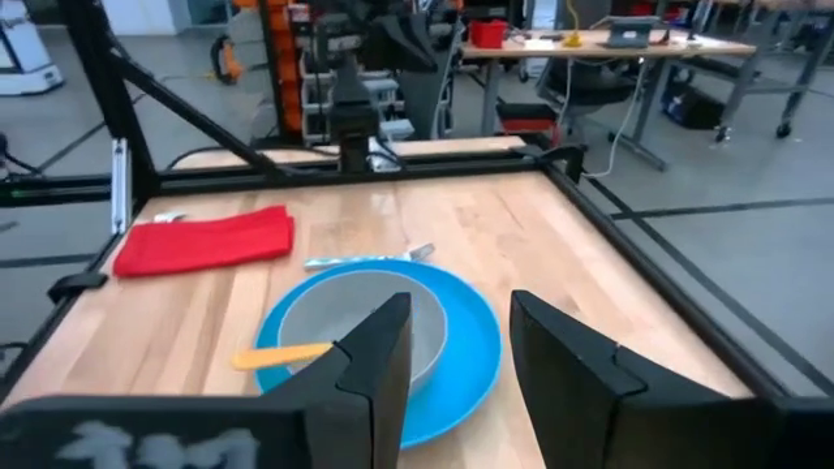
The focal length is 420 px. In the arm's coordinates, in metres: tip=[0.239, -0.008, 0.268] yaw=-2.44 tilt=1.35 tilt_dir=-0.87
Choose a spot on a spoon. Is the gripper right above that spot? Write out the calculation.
Spoon: pixel (282, 352)
Going straight down, the gripper lands: below the image
Offset right in the image ≈ -0.127 m
Offset up in the image ≈ 0.165 m
Image right, in the arm's axes = (cos(yaw), sin(yaw)) = (cos(-2.44), sin(-2.44)) = (-0.764, -0.645)
Image up, in the arm's axes = (-sin(yaw), cos(yaw)) = (0.645, -0.764)
Move = offset right · image right + offset up · image up = -0.127 · (-0.764, -0.645) + 0.165 · (0.645, -0.764) = (0.203, -0.044) m
Goal = tip + move = (0.239, -0.008) + (0.203, -0.044) = (0.442, -0.052) m
Distance to move = √(0.203² + (-0.044)²) = 0.208 m
Lined up (within 0.02 m)? 0.208 ≥ 0.02, so no
